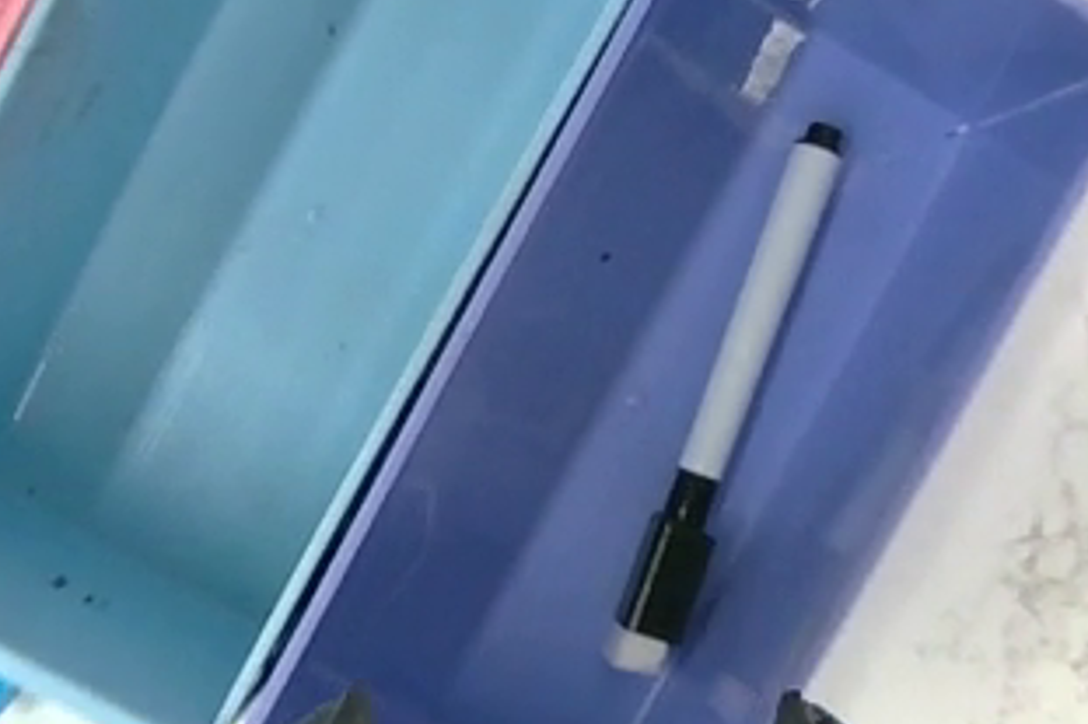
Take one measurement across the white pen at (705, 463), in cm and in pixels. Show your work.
Actual size ~ 11.3 cm
Opposite edges: (637, 670), (819, 122)
Size in the image = sqrt((819 - 637)**2 + (670 - 122)**2) = 577 px
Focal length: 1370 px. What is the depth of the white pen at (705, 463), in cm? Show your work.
Distance from the camera = focal length * actual size / size in the image = 1370 * 11.3 / 577 = 26.8 cm
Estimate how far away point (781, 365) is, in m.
0.276
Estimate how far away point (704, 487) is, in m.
0.270
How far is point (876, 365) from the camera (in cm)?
25.8
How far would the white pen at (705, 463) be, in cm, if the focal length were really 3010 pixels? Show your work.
Distance from the camera = focal length * actual size / size in the image = 3010 * 11.3 / 577 = 58.9 cm
